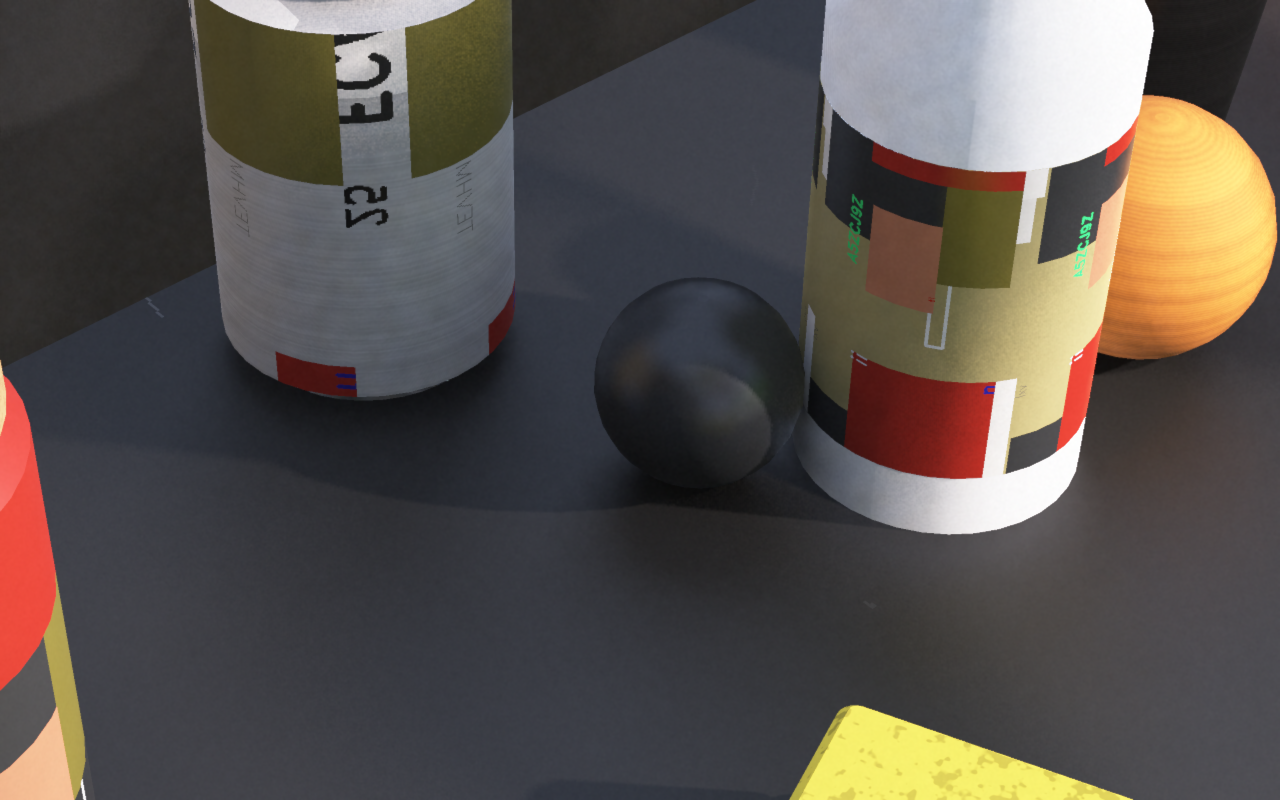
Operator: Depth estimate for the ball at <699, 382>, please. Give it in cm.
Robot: 49.1 cm.
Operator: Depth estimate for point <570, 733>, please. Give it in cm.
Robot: 46.6 cm.
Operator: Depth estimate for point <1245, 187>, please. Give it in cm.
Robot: 52.4 cm.
